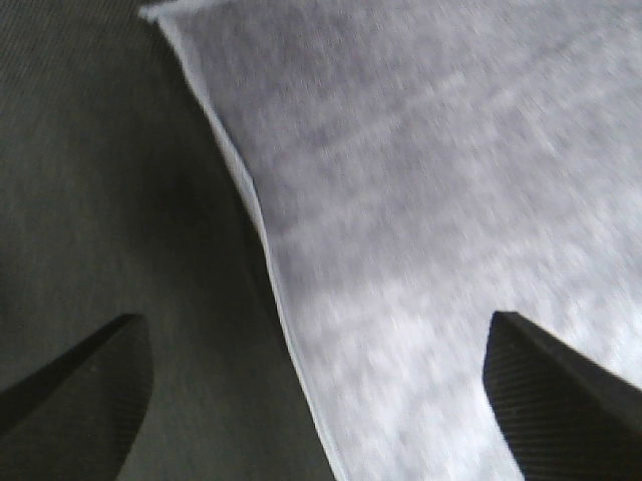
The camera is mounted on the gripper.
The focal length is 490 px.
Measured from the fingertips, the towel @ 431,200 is 13.9 cm away.
